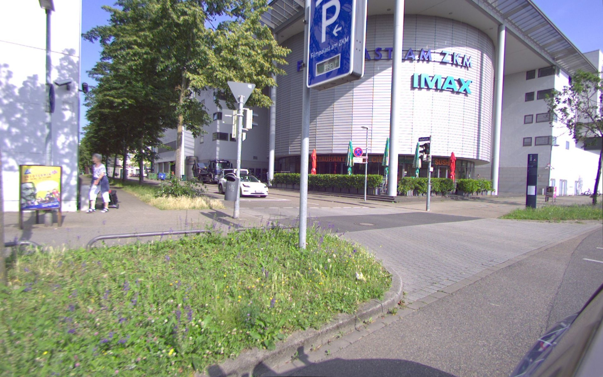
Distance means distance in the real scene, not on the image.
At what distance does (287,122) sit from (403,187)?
56.4ft

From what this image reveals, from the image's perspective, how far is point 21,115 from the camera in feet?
26.5

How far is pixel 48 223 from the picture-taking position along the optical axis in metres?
6.63

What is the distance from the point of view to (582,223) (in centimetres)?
1223

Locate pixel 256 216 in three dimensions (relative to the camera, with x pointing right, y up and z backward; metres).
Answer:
(-1.33, -0.99, -10.18)

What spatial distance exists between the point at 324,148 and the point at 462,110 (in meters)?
13.7

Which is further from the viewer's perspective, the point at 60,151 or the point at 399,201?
the point at 399,201

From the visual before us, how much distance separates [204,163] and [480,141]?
35451 mm

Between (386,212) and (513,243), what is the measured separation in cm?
593

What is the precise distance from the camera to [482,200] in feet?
74.4

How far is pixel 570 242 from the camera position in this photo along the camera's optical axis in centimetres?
823

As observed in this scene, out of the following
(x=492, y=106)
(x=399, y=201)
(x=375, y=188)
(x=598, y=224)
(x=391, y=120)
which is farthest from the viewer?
(x=492, y=106)

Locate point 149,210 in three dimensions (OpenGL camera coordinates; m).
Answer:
(-4.80, -0.80, -10.16)

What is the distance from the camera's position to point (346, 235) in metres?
7.81

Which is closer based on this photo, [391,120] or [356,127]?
[391,120]

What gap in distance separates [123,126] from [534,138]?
160ft

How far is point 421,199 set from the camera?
21.1 metres

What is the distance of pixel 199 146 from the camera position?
52.5 metres

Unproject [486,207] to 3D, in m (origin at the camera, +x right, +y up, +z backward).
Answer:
(10.57, -1.19, -17.39)

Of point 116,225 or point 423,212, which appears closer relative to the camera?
point 116,225

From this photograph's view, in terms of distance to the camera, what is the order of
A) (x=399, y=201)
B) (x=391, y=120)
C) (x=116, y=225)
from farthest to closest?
1. (x=391, y=120)
2. (x=399, y=201)
3. (x=116, y=225)

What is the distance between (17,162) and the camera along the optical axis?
8.07 metres

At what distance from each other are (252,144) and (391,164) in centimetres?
3243
